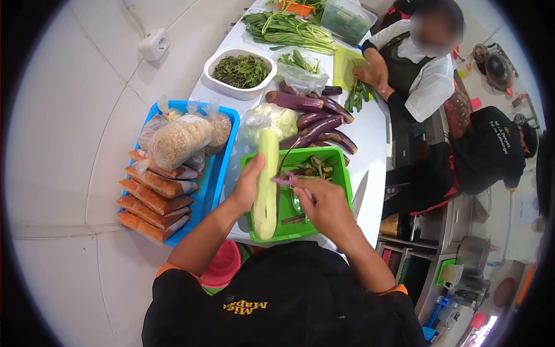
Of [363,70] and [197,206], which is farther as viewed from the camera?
[363,70]

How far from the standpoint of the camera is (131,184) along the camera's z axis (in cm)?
34.4

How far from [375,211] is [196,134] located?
633mm

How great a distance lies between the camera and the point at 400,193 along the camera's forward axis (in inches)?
46.06

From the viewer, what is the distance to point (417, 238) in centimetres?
107.0

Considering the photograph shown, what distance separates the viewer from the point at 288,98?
557 mm

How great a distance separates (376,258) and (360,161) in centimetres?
42.5

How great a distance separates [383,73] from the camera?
18.65 inches

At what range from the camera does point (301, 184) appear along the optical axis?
337 millimetres

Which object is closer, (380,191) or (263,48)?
(380,191)

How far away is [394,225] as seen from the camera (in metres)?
1.237

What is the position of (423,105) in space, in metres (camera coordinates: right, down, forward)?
(0.555, -0.269, 0.481)

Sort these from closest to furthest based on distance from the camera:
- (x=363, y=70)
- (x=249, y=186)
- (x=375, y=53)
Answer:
1. (x=249, y=186)
2. (x=375, y=53)
3. (x=363, y=70)

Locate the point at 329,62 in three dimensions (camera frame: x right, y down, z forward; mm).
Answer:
(243, -544, 709)

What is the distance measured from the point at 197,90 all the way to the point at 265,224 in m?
0.585

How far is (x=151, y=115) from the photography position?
428mm

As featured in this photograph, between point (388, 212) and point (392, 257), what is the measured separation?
417 mm

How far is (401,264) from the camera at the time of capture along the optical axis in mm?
1009

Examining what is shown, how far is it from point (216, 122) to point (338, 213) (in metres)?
0.351

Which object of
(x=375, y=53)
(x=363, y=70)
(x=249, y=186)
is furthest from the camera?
(x=363, y=70)

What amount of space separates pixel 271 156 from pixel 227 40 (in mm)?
760

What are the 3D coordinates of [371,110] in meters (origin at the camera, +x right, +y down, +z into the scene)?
(0.410, -0.287, 0.680)

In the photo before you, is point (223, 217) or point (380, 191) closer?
point (223, 217)
